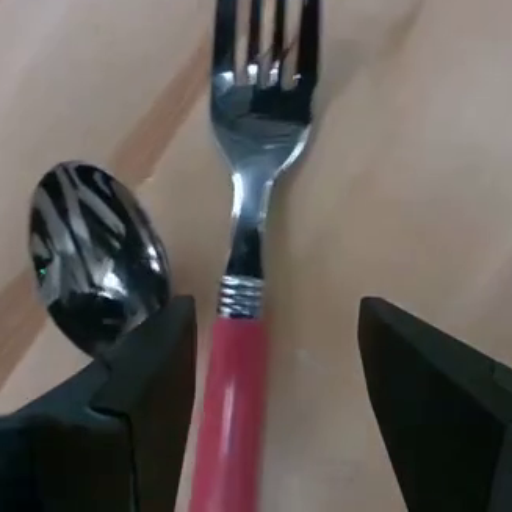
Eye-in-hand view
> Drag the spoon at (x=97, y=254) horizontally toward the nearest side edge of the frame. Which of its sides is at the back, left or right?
Right
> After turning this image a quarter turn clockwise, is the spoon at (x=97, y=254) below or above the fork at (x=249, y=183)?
Above
